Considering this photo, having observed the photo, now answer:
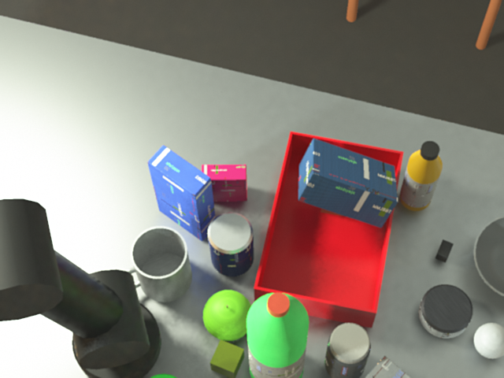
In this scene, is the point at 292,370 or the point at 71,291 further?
the point at 292,370

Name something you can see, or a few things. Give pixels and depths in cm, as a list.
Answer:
- block [227, 359]: 150.1 cm
- box [182, 192]: 150.5 cm

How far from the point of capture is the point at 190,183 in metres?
1.485

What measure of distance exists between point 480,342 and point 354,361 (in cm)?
22.8

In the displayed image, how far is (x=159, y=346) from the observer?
1.533 m

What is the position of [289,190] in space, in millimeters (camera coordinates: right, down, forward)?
(67, 2, 1678)

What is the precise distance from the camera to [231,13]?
108.76 inches

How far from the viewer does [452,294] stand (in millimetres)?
1551

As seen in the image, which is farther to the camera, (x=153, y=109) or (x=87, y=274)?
(x=153, y=109)

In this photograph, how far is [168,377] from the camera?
1.422 meters

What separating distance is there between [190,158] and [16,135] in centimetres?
32.7

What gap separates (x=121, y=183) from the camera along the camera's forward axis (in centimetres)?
169.3

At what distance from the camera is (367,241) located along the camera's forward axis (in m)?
1.631

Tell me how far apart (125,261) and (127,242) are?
0.117ft

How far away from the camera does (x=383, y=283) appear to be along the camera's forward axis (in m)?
1.599

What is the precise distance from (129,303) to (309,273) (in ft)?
1.114

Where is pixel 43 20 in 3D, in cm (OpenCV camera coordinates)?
(-61.2, -49.4, 276.2)
